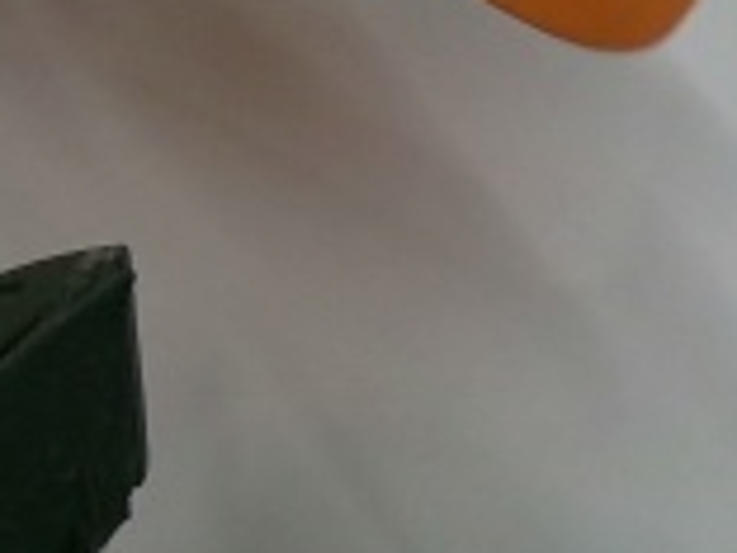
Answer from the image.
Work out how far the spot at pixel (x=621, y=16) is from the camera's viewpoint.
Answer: 4 inches from the camera.
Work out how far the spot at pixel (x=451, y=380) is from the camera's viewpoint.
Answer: 6 inches from the camera.
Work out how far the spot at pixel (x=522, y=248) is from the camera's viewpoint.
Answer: 7 inches from the camera.
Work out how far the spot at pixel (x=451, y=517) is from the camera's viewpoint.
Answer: 6 inches from the camera.
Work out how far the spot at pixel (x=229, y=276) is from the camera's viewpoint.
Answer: 6 inches from the camera.
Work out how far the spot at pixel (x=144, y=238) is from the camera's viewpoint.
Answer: 6 inches from the camera.
